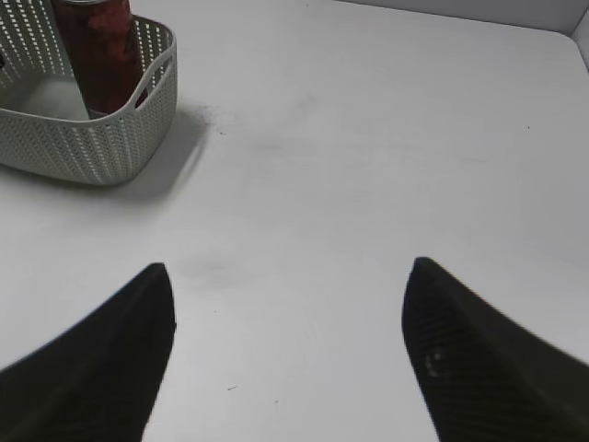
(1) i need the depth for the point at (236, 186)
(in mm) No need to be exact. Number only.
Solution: 414
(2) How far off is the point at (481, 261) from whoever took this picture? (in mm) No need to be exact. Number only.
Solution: 378
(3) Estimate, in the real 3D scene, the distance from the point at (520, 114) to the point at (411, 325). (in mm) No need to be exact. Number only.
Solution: 459
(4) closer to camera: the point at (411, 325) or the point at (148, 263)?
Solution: point at (411, 325)
